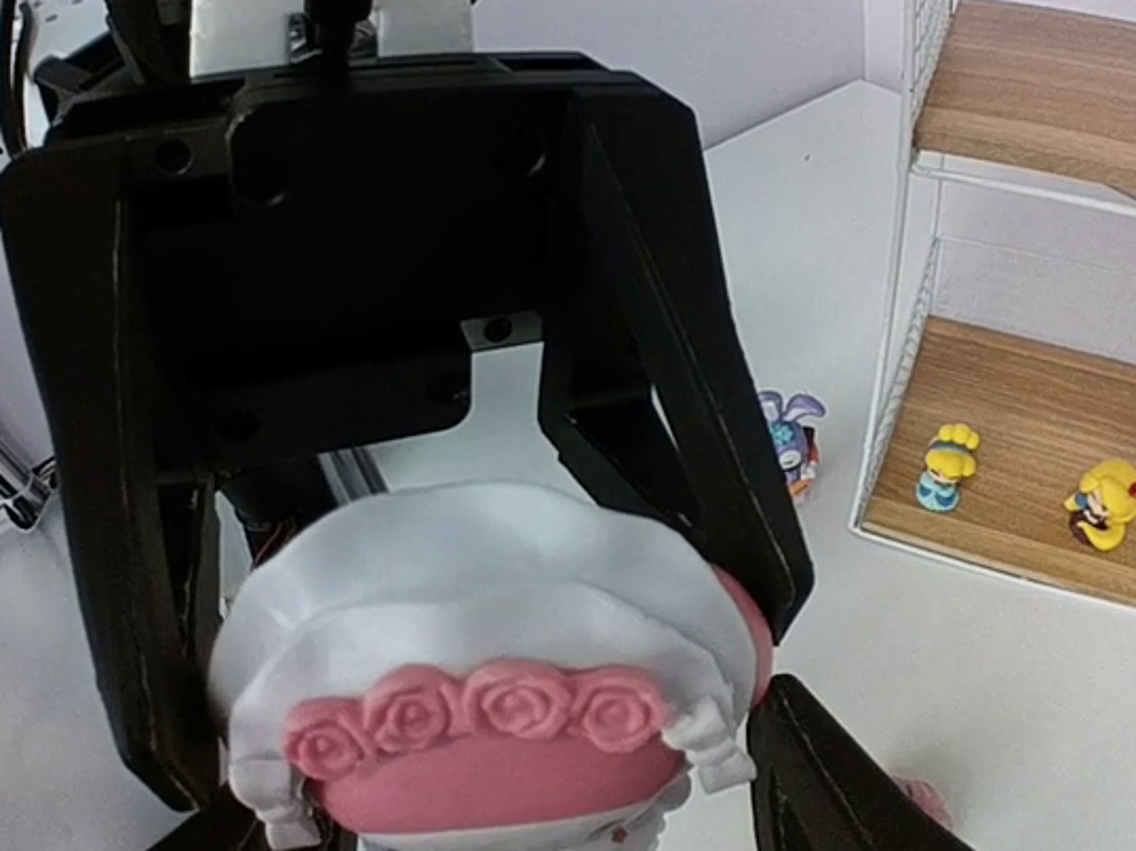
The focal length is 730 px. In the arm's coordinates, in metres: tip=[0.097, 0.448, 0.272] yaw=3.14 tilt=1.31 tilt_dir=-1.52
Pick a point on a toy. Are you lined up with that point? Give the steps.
Toy: at (492, 677)
Where the gripper would land if lowered vertically: (553, 720)
Gap right in the picture ≈ 0.007 m, ignoring height (the point only appears left of the landing spot because of the viewpoint)
Gap up in the picture ≈ -0.013 m, ignoring height (the point only appears above the landing spot because of the viewpoint)
Picture right, in the arm's axes = (cos(yaw), sin(yaw)) = (cos(3.14), sin(3.14)) = (-1.000, 0.002)
Picture up, in the arm's axes = (-sin(yaw), cos(yaw)) = (-0.002, -1.000)
Move = gap right × picture right + gap up × picture up = 0.007 × (-1.000, 0.002) + (-0.013) × (-0.002, -1.000) = (-0.007, 0.013) m
New position = tip + move = (0.097, 0.448) + (-0.007, 0.013) = (0.090, 0.461) m
Distance to move = √((-0.007)² + 0.013²) = 0.015 m
Lined up (within 0.02 m)? 0.015 < 0.02, so yes
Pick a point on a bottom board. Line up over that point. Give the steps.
Bottom board: at (1037, 401)
Where the gripper would land if lowered vertically: (553, 720)
Gap right in the picture ≈ 0.270 m
Gap up in the picture ≈ 0.242 m
Picture right, in the arm's axes = (cos(yaw), sin(yaw)) = (cos(3.14), sin(3.14)) = (-1.000, 0.002)
Picture up, in the arm's axes = (-sin(yaw), cos(yaw)) = (-0.002, -1.000)
Move = gap right × picture right + gap up × picture up = 0.270 × (-1.000, 0.002) + 0.242 × (-0.002, -1.000) = (-0.270, -0.241) m
New position = tip + move = (0.097, 0.448) + (-0.270, -0.241) = (-0.173, 0.207) m
Distance to move = √((-0.270)² + (-0.241)²) = 0.362 m
Lined up before moving (within 0.02 m)? 0.362 ≥ 0.02, so no
